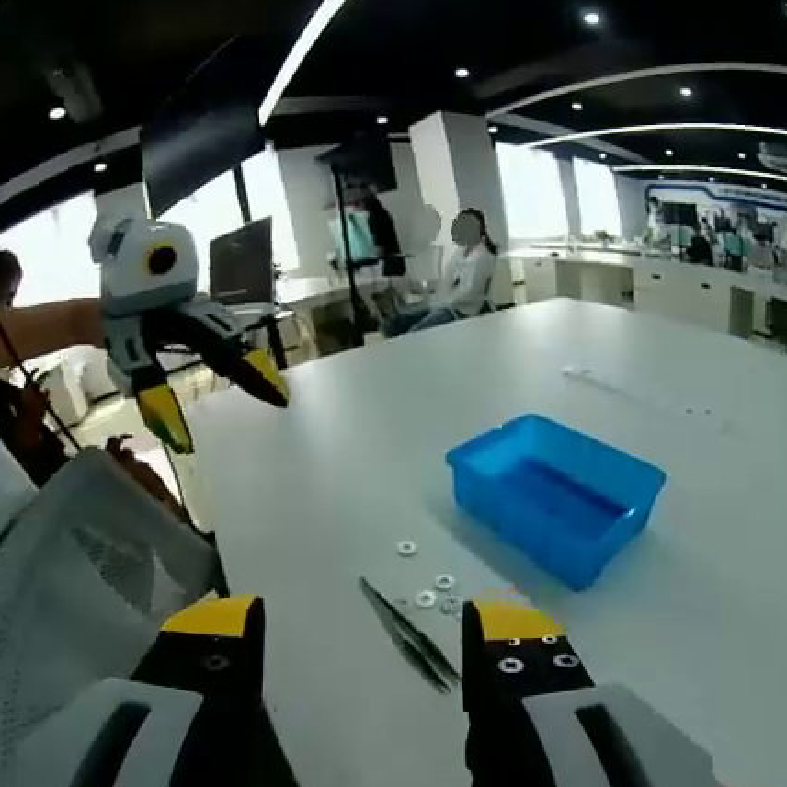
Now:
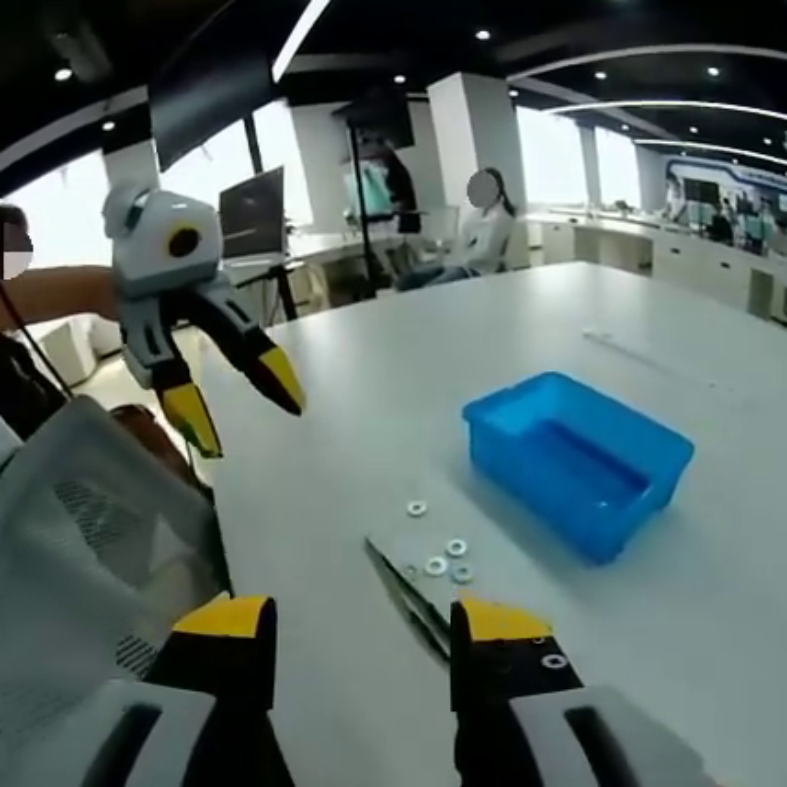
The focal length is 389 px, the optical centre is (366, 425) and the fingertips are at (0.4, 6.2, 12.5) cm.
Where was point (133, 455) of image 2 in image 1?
[138, 498]
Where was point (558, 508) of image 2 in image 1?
[539, 541]
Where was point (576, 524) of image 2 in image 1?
[556, 555]
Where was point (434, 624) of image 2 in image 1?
[427, 650]
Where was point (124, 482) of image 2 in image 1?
[132, 524]
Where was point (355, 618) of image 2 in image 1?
[354, 648]
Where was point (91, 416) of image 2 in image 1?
[98, 466]
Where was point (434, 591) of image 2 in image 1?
[426, 621]
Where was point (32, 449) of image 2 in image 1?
[47, 496]
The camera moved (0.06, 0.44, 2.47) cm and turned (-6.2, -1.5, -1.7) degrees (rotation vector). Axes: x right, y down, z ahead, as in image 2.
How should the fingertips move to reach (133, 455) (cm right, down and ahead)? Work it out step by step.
Same point in image 1: (138, 498)
Lens distortion: large, but it mostly cancels out here
Without the rotation = (138, 498) rotated by (6.2, 1.5, 1.7) degrees = (153, 448)
Parallax in x = 153 - 133 = 20 px
Pixels from centre = 153 - 366 = -213 px
Depth = (focal length × move right - pixels from centre × move ahead) / parallax = (389 × 0.06 - (-213) × 2.47) / 20 = (23.34 - (-526.11)) / 20 = 549.45 / 20 = 27.5 cm
Right of the camera ≈ -19.0 cm
Down from the camera ≈ 2.4 cm
From the fingertips = (right, down, depth) - fingertips = (-19.0, 2.4, 27.5) - (0.4, 6.2, 12.5) = (-19.4, -3.8, 15.0) cm
Is that point where the fingertips would close? no
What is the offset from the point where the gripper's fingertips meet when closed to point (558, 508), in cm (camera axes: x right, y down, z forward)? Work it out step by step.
Same point in image 1: (539, 541)
Lens distortion: too large to triangulate
Depth ≈ 24.1 cm
Right of the camera ≈ 13.2 cm
Down from the camera ≈ 5.7 cm
From the fingertips = (right, down, depth) - fingertips = (13.2, 5.7, 24.1) - (0.4, 6.2, 12.5) = (12.8, -0.5, 11.6) cm
Is that point where the fingertips would close? no
